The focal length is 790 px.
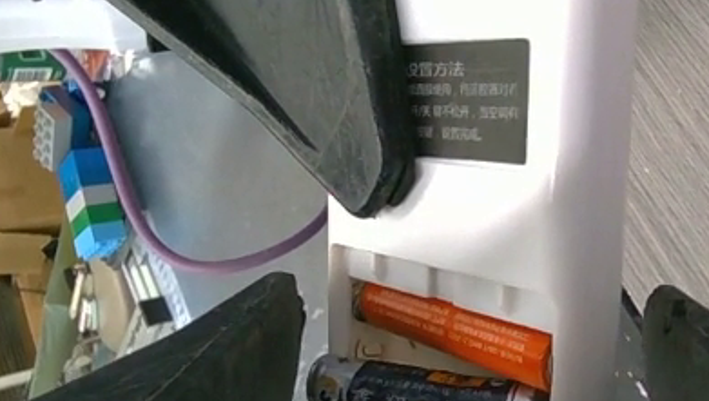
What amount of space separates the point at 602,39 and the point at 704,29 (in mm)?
245

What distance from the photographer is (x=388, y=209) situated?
0.407 feet

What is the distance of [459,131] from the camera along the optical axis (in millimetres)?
111

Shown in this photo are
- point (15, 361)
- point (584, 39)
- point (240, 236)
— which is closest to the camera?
point (584, 39)

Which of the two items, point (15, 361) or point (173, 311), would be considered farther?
point (15, 361)

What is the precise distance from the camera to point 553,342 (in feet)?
0.340

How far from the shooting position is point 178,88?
741 millimetres

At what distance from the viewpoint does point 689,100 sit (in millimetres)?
317

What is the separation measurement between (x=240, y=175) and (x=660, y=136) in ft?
1.324

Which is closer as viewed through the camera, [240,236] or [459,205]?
[459,205]

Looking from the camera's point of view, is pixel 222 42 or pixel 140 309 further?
pixel 140 309

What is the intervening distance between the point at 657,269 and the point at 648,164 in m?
0.049

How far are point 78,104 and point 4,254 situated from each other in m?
2.711

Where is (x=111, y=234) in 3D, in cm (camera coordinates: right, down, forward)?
(-23.7, 3.4, 83.3)

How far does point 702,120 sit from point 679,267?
0.067 metres

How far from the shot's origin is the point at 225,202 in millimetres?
695

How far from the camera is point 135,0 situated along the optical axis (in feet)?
0.475

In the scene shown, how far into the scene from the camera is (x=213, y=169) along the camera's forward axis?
0.703 meters

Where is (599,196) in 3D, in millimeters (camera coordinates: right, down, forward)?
(33, -1, 101)

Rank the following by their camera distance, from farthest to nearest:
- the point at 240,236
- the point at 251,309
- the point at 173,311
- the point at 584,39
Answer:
1. the point at 173,311
2. the point at 240,236
3. the point at 251,309
4. the point at 584,39

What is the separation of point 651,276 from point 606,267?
26.5cm

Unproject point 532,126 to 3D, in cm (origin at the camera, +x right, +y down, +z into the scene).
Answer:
(2.3, -1.0, 10.1)

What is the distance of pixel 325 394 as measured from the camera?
13.5 centimetres
